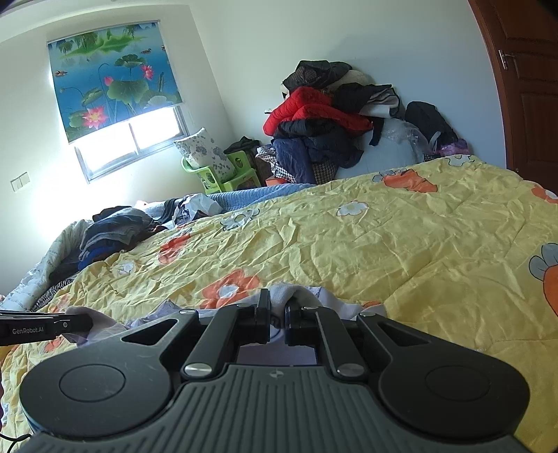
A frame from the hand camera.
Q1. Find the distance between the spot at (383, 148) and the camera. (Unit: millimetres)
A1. 1369 millimetres

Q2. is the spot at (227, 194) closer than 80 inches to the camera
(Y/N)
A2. Y

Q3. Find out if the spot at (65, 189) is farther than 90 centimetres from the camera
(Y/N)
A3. Y

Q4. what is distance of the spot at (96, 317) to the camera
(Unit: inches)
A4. 8.2 inches

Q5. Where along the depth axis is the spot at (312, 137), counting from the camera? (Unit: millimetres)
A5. 1372 millimetres

